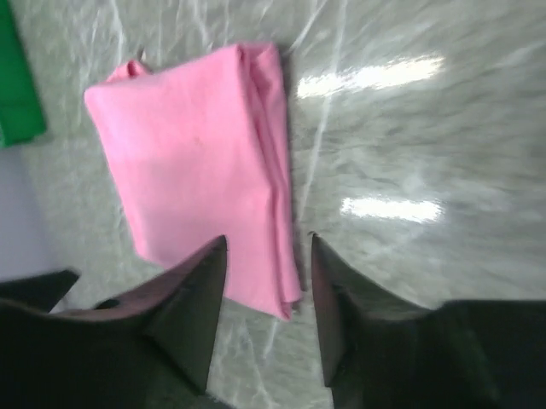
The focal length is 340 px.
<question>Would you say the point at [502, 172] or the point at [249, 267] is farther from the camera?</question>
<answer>point at [249, 267]</answer>
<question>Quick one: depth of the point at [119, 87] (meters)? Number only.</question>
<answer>0.310</answer>
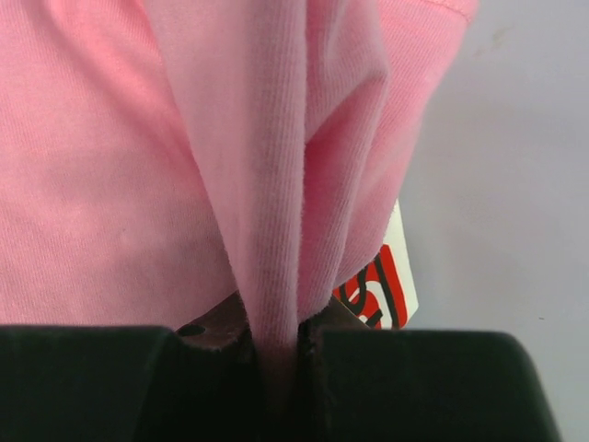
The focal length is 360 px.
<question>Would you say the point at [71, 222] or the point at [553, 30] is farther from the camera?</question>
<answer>point at [553, 30]</answer>
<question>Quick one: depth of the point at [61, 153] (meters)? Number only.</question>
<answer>0.138</answer>
